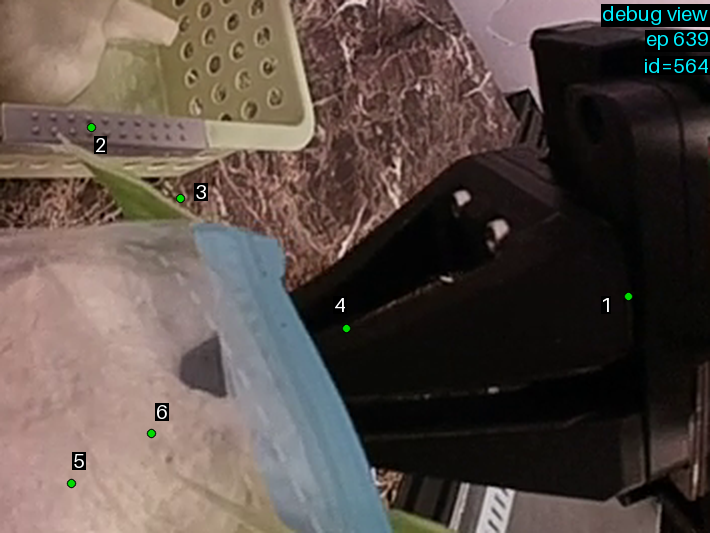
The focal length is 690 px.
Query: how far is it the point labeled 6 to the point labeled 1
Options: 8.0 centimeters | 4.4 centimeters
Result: 8.0 centimeters
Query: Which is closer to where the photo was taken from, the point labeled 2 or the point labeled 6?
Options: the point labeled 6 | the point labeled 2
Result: the point labeled 6
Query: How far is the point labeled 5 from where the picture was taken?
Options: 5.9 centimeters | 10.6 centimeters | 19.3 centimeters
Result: 10.6 centimeters
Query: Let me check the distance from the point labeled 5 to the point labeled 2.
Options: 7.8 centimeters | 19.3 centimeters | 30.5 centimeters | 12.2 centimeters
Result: 12.2 centimeters
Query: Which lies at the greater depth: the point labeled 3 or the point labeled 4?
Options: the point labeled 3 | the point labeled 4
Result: the point labeled 3
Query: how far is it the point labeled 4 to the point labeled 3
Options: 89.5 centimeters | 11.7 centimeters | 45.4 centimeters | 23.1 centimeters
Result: 23.1 centimeters
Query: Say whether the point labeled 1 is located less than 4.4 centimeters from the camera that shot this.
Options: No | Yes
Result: No
